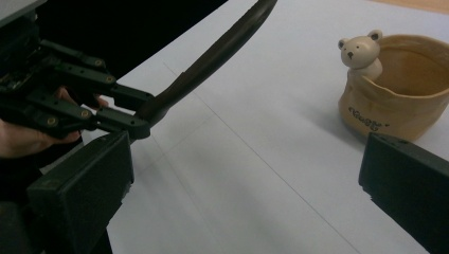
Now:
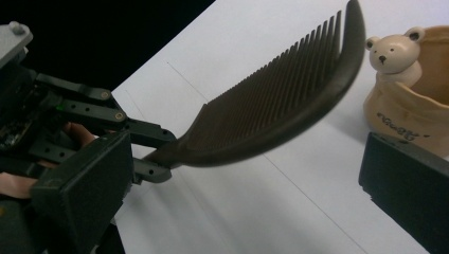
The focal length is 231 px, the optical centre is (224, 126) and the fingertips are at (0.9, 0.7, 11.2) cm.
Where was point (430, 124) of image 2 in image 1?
[389, 113]
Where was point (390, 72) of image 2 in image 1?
[357, 67]
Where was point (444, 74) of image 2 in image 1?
[406, 78]
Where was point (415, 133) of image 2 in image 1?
[378, 124]
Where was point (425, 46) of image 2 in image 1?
[387, 51]
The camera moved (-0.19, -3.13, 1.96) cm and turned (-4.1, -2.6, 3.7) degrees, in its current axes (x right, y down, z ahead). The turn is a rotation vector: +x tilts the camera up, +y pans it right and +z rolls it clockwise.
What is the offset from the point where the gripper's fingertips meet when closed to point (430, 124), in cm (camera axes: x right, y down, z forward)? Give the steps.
Match in image 1: (389, 113)
Lens distortion: small
Corrected for the turn = (389, 113) rotated by (4.1, 2.6, -3.7) degrees = (405, 84)
Shift in y = 84 - 124 = -40 px
Pixels from centre = 84 - 126 = -42 px
Depth = (focal length · move down - pixels from centre · move ahead) / shift = (231 · (-3.13) - (-42) · 1.96) / (-40) = (-723.03 - (-82.32)) / (-40) = -640.71 / (-40) = 16.0 cm
Right of the camera ≈ 14.5 cm
Down from the camera ≈ -0.2 cm
Offset = (right, down, depth) - fingertips = (14.5, -0.2, 16.0) - (0.9, 0.7, 11.2) = (13.6, -0.9, 4.8) cm
Between the fingers? no
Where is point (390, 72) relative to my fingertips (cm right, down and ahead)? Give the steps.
Match in image 1: (357, 67)
Lens distortion: small
Corrected for the turn = (357, 67) rotated by (4.1, 2.6, -3.7) degrees = (370, 38)
Shift in y = 38 - 72 = -34 px
Pixels from centre = 38 - 126 = -88 px
Depth = (focal length · move down - pixels from centre · move ahead) / shift = (231 · (-3.13) - (-88) · 1.96) / (-34) = (-723.03 - (-172.48)) / (-34) = -550.55 / (-34) = 16.2 cm
Right of the camera ≈ 11.8 cm
Down from the camera ≈ -3.8 cm
Offset = (right, down, depth) - fingertips = (11.8, -3.8, 16.2) - (0.9, 0.7, 11.2) = (10.9, -4.5, 5.0) cm
Between the fingers? no
